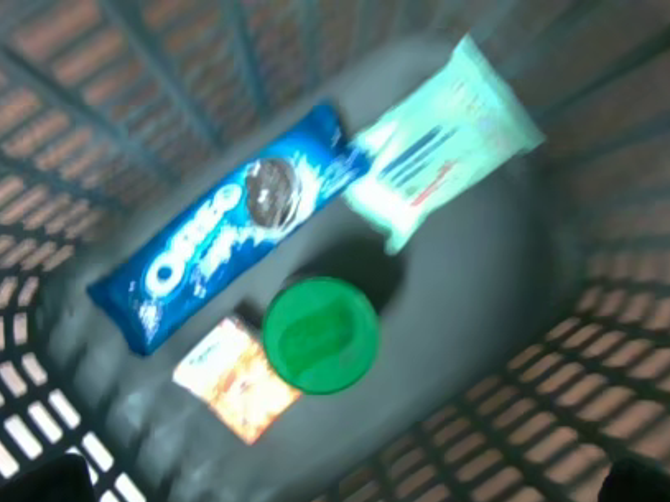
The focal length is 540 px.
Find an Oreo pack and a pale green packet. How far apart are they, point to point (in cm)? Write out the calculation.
Oreo pack: pixel (219, 237), depth ≈ 34.9 cm
Pale green packet: pixel (458, 129), depth ≈ 36.7 cm
Offset in the image plane ≈ 17.7 cm
Depth offset = 36.7 - 34.9 = 1.8 cm
Total distance = √(offset in the image plane² + depth offset²) = √(17.7² + 1.8²) = 17.8 cm
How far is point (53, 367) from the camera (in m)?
0.353
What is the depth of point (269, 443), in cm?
37.8
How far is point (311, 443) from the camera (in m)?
0.380
